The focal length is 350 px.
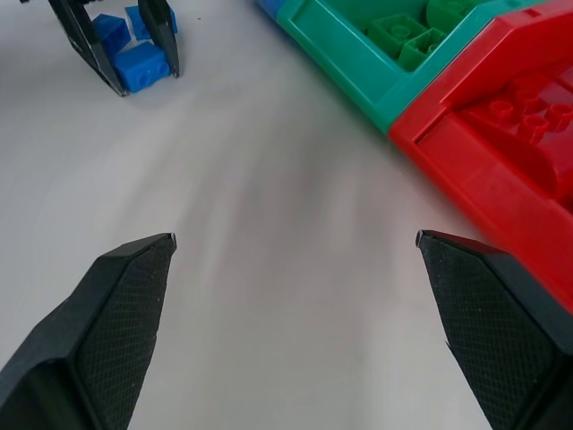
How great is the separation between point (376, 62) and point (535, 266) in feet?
0.410

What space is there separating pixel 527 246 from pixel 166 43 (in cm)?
23.4

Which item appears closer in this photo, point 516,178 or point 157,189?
point 516,178

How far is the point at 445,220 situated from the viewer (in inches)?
7.45

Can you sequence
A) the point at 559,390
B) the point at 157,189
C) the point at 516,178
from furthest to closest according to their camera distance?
the point at 157,189
the point at 516,178
the point at 559,390

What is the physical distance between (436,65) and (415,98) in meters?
0.017

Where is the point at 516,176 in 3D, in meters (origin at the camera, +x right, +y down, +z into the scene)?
(0.102, -0.016, 0.152)

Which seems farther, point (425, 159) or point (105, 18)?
point (105, 18)

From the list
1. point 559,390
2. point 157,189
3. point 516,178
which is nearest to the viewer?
point 559,390

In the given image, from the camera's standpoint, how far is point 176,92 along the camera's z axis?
0.243m

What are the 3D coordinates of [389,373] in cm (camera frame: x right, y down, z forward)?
(4.4, 6.6, 14.4)

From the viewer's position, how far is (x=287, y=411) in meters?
0.135

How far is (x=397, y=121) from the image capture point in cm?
18.0

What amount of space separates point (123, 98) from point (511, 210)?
9.37 inches

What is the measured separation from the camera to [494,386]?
2.67 inches

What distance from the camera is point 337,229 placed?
18.5 cm

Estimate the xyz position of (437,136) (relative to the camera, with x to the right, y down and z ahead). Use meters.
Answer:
(0.076, -0.037, 0.171)

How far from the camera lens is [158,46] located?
23.7 centimetres

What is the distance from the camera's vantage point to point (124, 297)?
0.228 feet

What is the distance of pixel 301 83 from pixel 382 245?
5.32 inches

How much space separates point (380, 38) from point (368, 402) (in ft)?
0.708

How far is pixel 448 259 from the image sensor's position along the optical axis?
0.279 ft
